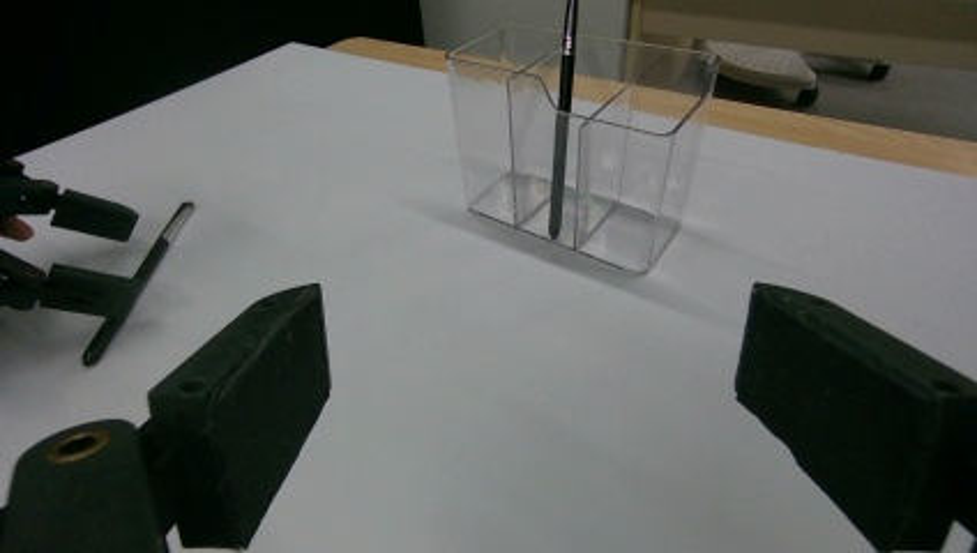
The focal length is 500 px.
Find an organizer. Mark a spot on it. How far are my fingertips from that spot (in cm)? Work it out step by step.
Where the fingertips would meet: pixel (526, 314), depth ≈ 11.2 cm
Organizer: pixel (641, 84), depth ≈ 26.6 cm
Ahead = object depth - fingertip depth = 26.6 - 11.2 = 15.4 cm
Right of the fingertips ≈ 7.4 cm
Down from the fingertips ≈ -11.2 cm
Distance = √(ahead² + right² + down²) = √(15.4² + 7.4² + (-11.2)²) = 20.4 cm
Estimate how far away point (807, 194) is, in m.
0.317
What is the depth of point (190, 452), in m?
0.061
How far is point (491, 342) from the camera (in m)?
0.251
